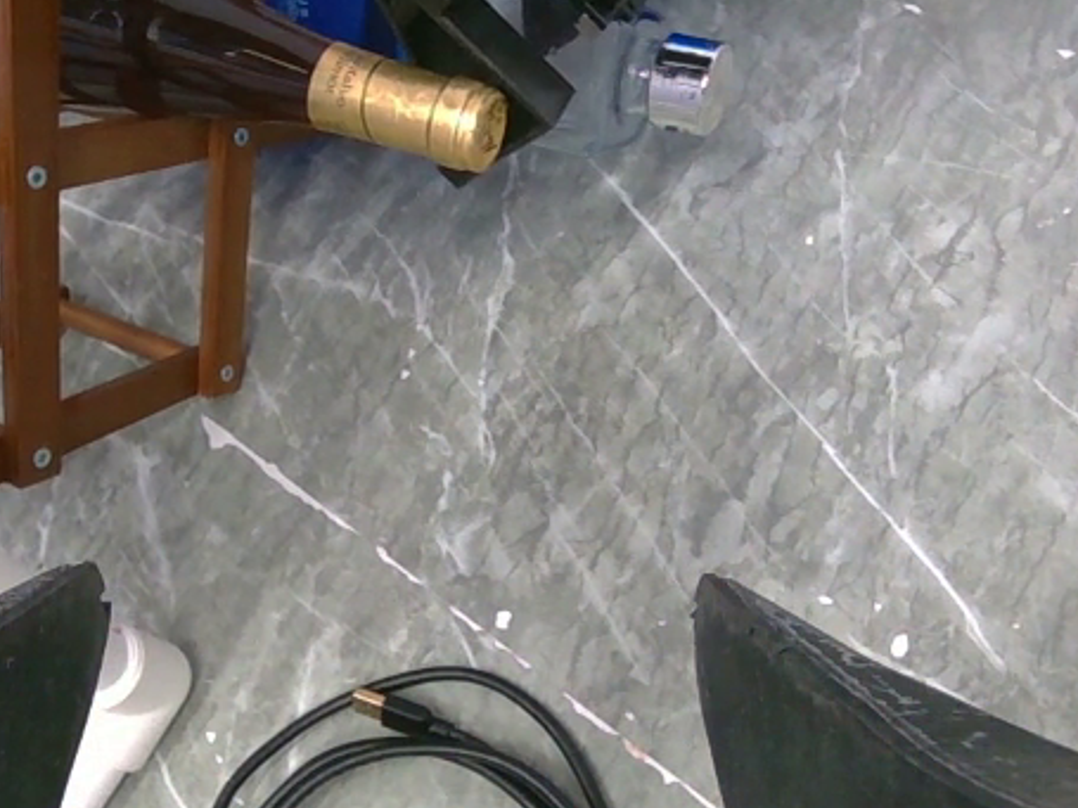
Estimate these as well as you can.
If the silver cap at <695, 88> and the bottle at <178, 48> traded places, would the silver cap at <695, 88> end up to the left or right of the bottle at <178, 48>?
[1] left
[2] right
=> 1
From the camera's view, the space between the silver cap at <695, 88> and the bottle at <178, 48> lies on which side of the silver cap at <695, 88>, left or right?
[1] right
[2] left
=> 2
